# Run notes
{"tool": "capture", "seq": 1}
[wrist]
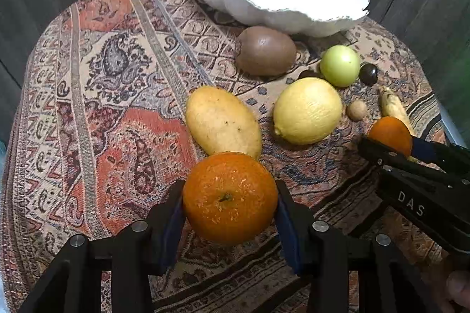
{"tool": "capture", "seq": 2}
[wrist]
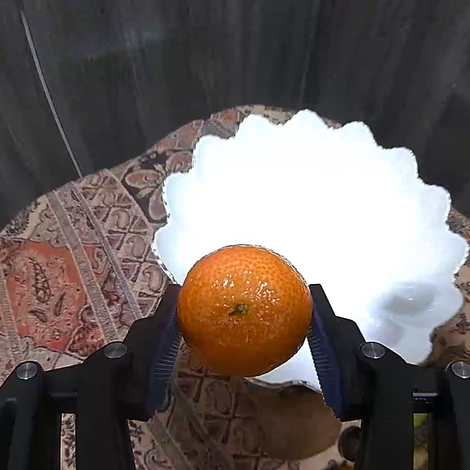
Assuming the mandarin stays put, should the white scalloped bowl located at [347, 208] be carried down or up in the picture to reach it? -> down
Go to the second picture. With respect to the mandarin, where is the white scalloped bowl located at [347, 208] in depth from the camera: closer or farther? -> farther
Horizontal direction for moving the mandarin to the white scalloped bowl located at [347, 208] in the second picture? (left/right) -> right
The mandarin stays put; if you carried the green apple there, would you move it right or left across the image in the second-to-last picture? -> left
